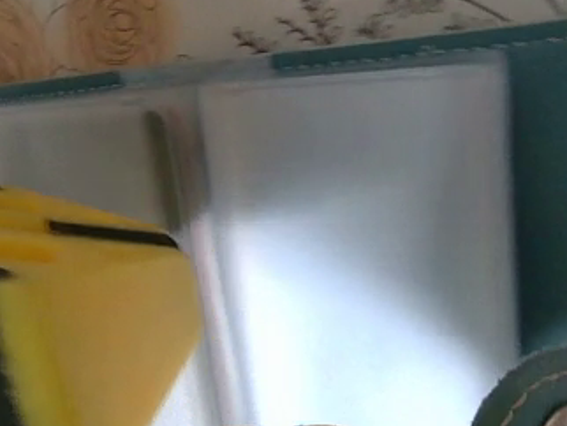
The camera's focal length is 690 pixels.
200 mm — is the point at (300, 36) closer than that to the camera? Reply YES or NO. YES.
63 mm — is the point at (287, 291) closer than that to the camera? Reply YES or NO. NO.
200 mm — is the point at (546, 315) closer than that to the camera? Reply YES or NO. YES.
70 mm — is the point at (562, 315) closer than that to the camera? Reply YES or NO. NO.
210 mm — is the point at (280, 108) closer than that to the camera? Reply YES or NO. YES.
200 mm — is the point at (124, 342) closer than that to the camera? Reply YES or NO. YES.
